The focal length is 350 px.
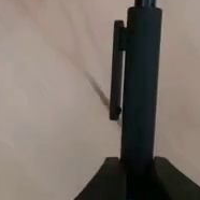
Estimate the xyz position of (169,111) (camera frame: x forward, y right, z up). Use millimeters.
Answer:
(149, 30, -5)

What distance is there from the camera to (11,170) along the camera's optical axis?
153mm

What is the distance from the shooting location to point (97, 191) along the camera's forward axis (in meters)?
0.079

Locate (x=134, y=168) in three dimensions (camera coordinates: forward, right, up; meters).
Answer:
(0.100, 0.010, -0.020)

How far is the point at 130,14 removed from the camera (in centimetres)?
10.4

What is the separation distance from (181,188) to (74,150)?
76 mm

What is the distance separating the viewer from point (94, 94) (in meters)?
0.151

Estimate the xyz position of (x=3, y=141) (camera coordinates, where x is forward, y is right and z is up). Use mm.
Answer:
(153, -42, -18)

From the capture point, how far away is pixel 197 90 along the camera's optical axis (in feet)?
0.487

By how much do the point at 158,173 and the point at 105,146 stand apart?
0.062 m

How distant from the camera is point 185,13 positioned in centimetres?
14.9

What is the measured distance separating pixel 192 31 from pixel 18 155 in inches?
3.63

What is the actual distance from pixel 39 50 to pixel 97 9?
0.031 metres

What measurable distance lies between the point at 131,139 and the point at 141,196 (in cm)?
1.6

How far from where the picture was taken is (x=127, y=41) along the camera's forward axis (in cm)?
10.5

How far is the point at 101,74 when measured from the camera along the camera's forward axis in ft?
0.495

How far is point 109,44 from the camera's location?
5.94 inches
